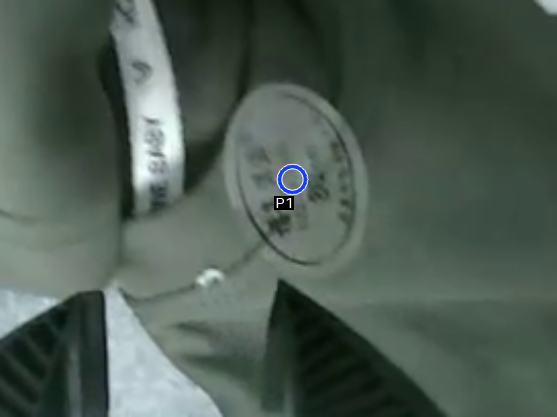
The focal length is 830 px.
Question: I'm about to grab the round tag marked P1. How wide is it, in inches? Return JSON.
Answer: {"result_in": 1.4}

